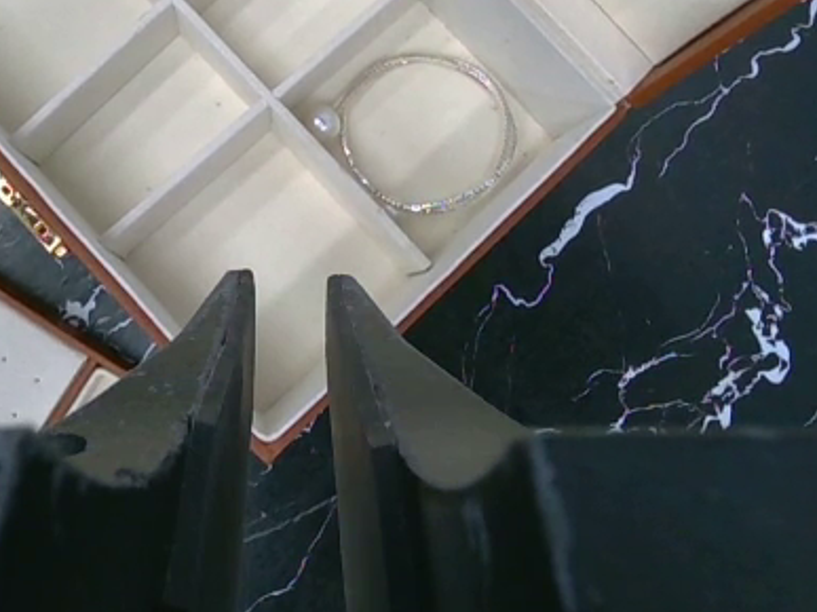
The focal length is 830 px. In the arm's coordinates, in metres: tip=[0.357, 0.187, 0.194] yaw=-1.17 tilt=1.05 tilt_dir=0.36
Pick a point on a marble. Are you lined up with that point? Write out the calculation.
Marble: pixel (742, 264)
Where the gripper would land if lowered vertically: (264, 315)
Offset right in the image ≈ 0.198 m
Offset up in the image ≈ 0.019 m
Image right, in the arm's axes = (cos(yaw), sin(yaw)) = (cos(-1.17), sin(-1.17)) = (0.390, -0.921)
Image up, in the arm's axes = (-sin(yaw), cos(yaw)) = (0.921, 0.390)
Move = offset right × image right + offset up × image up = 0.198 × (0.390, -0.921) + 0.019 × (0.921, 0.390) = (0.095, -0.175) m
Target = tip + move = (0.357, 0.187) + (0.095, -0.175) = (0.452, 0.012) m
Distance to move = √(0.095² + (-0.175)²) = 0.199 m
Lined up (within 0.02 m)? 0.199 ≥ 0.02, so no
